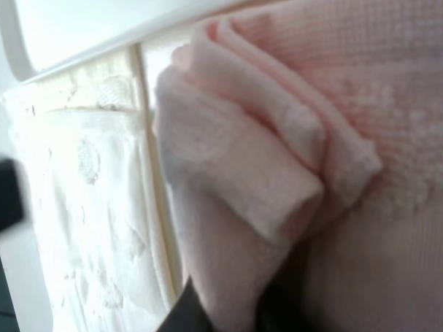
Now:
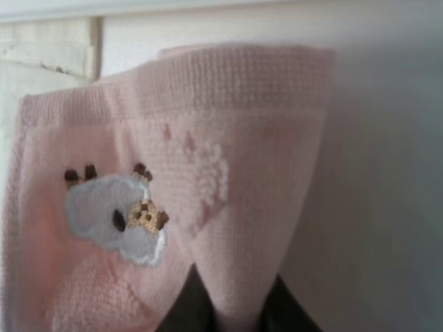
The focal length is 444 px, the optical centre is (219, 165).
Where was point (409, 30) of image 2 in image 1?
out of view
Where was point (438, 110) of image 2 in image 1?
out of view
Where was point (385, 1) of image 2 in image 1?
out of view
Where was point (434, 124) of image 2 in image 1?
out of view
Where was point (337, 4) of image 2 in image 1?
out of view
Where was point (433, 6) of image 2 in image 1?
out of view
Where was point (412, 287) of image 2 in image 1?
out of view
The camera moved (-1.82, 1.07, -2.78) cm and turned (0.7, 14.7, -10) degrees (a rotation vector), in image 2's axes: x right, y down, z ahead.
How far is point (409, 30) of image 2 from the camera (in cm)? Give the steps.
Same point in image 1: out of view, so can't triangulate
Estimated depth ~ 12.9 cm
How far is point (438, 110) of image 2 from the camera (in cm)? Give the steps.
Same point in image 1: out of view, so can't triangulate
Estimated depth ~ 12.8 cm
